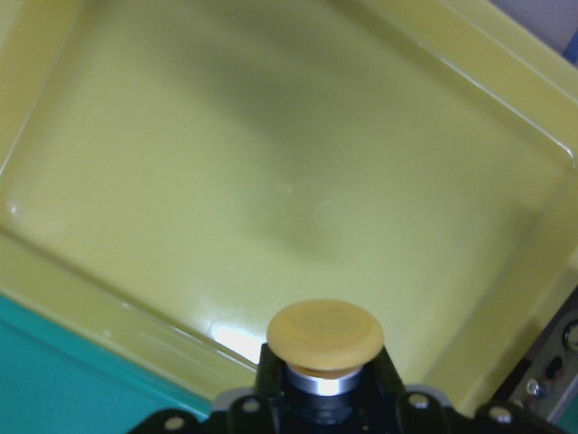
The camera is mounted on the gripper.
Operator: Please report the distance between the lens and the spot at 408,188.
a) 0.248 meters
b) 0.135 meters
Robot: a
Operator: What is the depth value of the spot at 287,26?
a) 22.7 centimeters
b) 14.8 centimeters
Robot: a
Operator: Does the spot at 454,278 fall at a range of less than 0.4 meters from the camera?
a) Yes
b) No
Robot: a
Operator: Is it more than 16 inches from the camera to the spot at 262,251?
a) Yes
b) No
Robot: b
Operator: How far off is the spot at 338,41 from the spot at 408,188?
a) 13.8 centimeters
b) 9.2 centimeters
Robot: b
